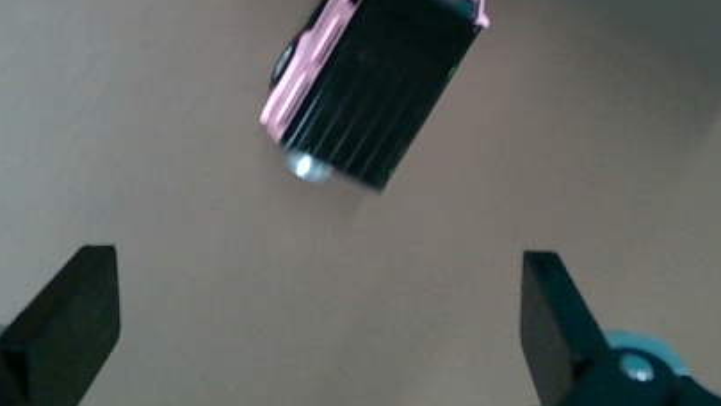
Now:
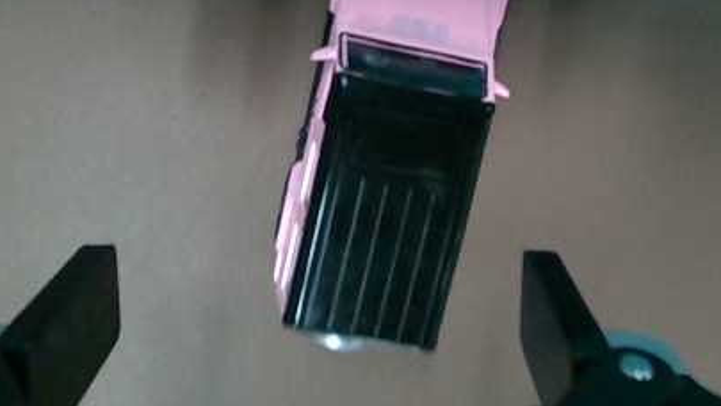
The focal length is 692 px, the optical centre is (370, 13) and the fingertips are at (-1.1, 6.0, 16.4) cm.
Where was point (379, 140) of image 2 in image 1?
[392, 28]
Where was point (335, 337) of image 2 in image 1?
[309, 163]
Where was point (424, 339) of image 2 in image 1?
[377, 182]
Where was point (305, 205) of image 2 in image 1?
[318, 60]
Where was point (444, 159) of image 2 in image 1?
[433, 55]
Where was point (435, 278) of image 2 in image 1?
[399, 141]
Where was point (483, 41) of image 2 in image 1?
out of view
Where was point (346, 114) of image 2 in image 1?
[376, 1]
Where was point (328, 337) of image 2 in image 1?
[302, 162]
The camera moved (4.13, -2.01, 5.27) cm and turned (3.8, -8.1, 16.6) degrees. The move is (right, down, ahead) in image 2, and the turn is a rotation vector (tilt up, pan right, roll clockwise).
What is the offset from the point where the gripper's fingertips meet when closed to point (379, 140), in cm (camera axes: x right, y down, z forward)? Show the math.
Match in image 1: (392, 28)
Lens distortion: small
Corrected for the turn = (392, 28) rotated by (-3.8, 8.1, -16.6) degrees = (500, 53)
Disparity in x = 500 - 379 = 121 px
Pixels from centre = 500 - 370 = 130 px
Depth = (focal length * move right - pixels from centre * move ahead) / disparity = (692 * 4.13 - 130 * 5.27) / 121 = (2857.96 - 685.1) / 121 = 2172.86 / 121 = 18.0 cm
Right of the camera = (x - centre x) * depth / focal length = (379 - 370) * 18.0 / 692 = 0.2 cm
Down from the camera = (y - centre y) * depth / focal length = (140 - 13) * 18.0 / 692 = 3.3 cm
From the fingertips = (right, down, depth) - fingertips = (0.2, 3.3, 18.0) - (-1.1, 6.0, 16.4) = (1.3, -2.7, 1.6) cm
Would closing now pinch that exact spot? no
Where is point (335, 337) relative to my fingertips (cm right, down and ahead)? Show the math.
Match in image 1: (309, 163)
Lens distortion: small
Corrected for the turn = (309, 163) rotated by (-3.8, 8.1, -16.6) degrees = (458, 209)
Disparity in y = 209 - 337 = -128 px
Pixels from centre = 209 - 13 = 196 px
Depth = (focal length * move down - pixels from centre * move ahead) / disparity = (692 * (-2.01) - 196 * 5.27) / (-128) = (-1390.92 - 1032.92) / (-128) = -2423.84 / (-128) = 18.9 cm
Right of the camera = (x - centre x) * depth / focal length = (335 - 370) * 18.9 / 692 = -1.0 cm
Down from the camera = (y - centre y) * depth / focal length = (337 - 13) * 18.9 / 692 = 8.8 cm
From the fingertips = (right, down, depth) - fingertips = (-1.0, 8.8, 18.9) - (-1.1, 6.0, 16.4) = (0.1, 2.8, 2.5) cm
Would closing now pinch that exact spot? no
